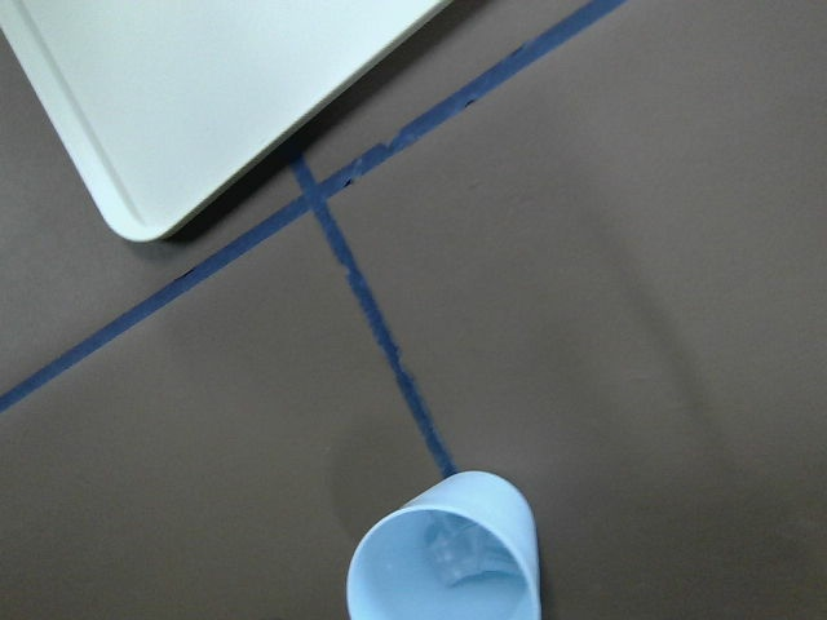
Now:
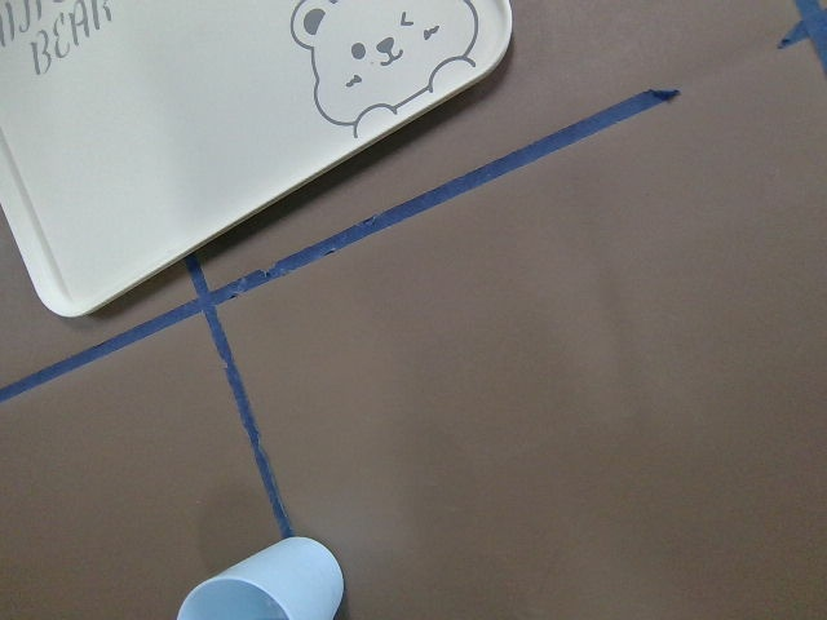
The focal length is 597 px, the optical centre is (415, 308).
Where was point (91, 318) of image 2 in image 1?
[170, 244]
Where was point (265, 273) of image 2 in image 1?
[387, 146]
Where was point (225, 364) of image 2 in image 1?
[346, 271]
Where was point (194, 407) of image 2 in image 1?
[312, 330]
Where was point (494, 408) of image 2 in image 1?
[719, 264]
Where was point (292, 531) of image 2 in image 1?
[455, 467]
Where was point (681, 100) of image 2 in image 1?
out of view
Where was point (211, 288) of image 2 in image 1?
[318, 179]
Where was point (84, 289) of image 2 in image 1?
[160, 210]
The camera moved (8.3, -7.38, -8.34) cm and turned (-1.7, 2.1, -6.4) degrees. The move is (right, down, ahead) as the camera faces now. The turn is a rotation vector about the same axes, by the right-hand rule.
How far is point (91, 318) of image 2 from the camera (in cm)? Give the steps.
In image 1: (170, 244)
Lens distortion: small
With the camera's turn undone = (170, 244) rotated by (1.7, -2.1, 6.4) degrees = (153, 196)
Disparity in y = 196 - 318 = -122 px
Pixels from centre = 196 - 308 = -112 px
Depth = (focal length · move down - pixels from centre · move ahead) / disparity = (597 · (-7.38) - (-112) · (-8.34)) / (-122) = (-4405.86 - 934.08) / (-122) = -5339.94 / (-122) = 43.8 cm
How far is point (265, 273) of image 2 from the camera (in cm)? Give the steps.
In image 1: (387, 146)
Lens distortion: small
With the camera's turn undone = (387, 146) rotated by (1.7, -2.1, 6.4) degrees = (384, 123)
Disparity in y = 123 - 273 = -150 px
Pixels from centre = 123 - 308 = -185 px
Depth = (focal length · move down - pixels from centre · move ahead) / disparity = (597 · (-7.38) - (-185) · (-8.34)) / (-150) = (-4405.86 - 1542.9) / (-150) = -5948.76 / (-150) = 39.7 cm
